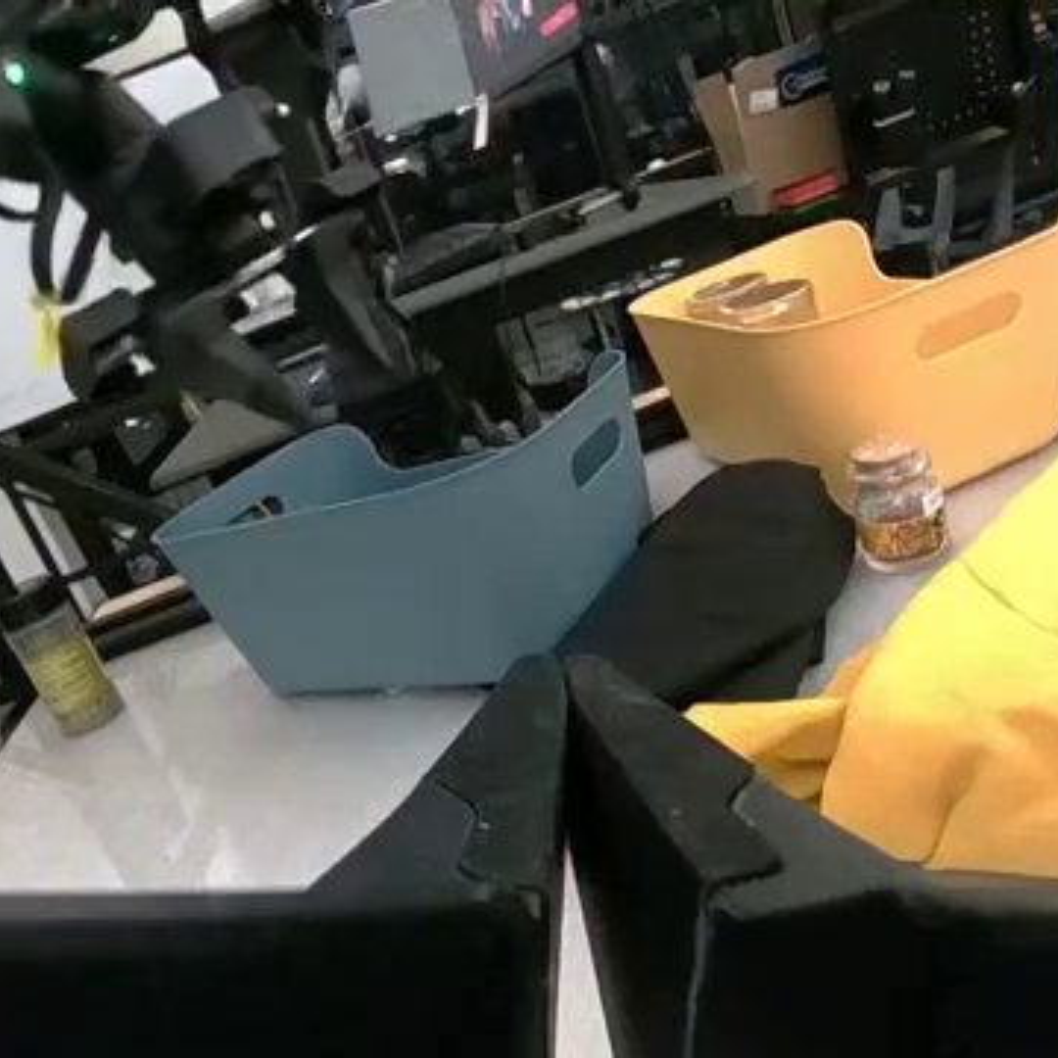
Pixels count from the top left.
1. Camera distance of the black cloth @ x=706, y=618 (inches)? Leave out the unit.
17
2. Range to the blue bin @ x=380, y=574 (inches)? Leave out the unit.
19
